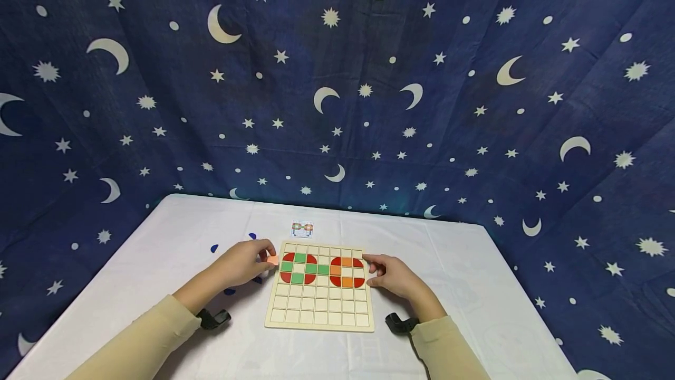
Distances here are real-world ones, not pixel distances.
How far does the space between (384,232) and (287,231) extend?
28.8 cm

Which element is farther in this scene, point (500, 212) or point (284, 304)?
point (500, 212)

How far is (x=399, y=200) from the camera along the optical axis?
31.60 inches

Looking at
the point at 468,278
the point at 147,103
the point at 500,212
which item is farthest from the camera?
the point at 500,212

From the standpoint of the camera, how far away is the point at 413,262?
0.662 metres

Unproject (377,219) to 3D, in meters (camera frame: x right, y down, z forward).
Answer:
(0.135, 0.104, 0.793)

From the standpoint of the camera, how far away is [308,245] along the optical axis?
2.133ft

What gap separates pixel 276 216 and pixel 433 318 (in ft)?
1.579

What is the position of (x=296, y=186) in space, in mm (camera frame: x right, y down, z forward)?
(-118, -14, 748)

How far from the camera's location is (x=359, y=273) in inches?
23.75

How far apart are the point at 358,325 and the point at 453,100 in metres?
0.615

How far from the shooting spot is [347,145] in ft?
2.212

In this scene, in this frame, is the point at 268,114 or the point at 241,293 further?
the point at 268,114

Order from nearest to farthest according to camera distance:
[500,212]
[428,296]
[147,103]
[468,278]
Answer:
[428,296] → [147,103] → [468,278] → [500,212]

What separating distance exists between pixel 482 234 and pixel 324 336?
60.1 centimetres

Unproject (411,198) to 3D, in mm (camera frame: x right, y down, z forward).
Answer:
(248, 28, 798)

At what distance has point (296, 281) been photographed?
56.5 cm

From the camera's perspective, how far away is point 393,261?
22.25 inches

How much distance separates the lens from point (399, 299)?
0.571 metres

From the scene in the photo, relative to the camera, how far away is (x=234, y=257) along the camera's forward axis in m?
0.474

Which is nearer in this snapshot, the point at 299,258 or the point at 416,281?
the point at 416,281

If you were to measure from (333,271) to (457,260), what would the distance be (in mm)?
360

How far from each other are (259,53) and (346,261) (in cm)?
56.0
